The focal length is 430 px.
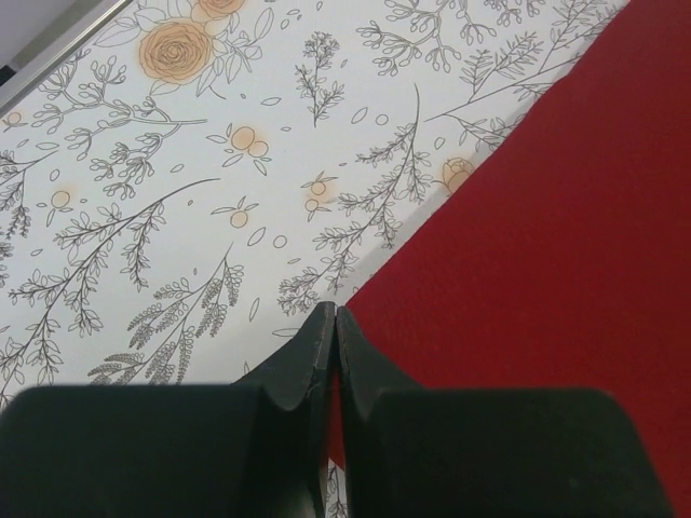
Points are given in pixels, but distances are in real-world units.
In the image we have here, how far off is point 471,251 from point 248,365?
0.368 ft

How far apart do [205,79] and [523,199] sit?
0.557ft

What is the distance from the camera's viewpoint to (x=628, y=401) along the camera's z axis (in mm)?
179

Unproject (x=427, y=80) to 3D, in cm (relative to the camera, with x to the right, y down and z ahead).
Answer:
(4.6, -9.3, 21.5)

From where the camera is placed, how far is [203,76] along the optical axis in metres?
0.219

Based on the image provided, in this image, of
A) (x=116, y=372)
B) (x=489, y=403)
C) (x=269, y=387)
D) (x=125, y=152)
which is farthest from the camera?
(x=125, y=152)

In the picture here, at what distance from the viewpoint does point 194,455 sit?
0.030 metres

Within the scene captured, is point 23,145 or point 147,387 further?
point 23,145

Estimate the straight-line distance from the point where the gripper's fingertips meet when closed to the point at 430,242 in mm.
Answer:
70

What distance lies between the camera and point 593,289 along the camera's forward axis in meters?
0.188

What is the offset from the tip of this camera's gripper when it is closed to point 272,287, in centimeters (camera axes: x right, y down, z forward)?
(-2.8, -0.7, 4.3)

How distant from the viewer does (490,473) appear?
0.096 ft

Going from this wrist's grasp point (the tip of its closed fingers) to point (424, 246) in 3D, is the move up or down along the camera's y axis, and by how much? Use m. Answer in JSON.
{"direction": "up", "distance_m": 0.026}

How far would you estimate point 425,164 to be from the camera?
0.204 metres

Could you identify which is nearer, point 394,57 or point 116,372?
point 116,372

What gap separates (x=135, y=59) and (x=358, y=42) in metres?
0.119

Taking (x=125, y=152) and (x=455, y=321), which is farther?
(x=125, y=152)

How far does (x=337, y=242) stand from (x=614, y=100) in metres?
0.151

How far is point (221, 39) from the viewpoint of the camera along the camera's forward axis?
0.733 ft

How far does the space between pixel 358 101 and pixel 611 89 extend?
0.123 metres

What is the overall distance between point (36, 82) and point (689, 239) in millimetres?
331

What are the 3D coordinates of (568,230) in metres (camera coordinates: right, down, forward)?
(0.106, -0.015, 0.193)

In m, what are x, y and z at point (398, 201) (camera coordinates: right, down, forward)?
(0.029, -0.029, 0.200)

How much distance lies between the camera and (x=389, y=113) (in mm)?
211

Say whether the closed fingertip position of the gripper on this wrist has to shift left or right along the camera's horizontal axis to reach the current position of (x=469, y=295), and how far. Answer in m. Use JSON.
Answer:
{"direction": "right", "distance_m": 0.061}

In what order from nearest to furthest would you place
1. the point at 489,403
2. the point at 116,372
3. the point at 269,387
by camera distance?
the point at 489,403, the point at 269,387, the point at 116,372

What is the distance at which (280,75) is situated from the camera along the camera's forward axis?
218 mm
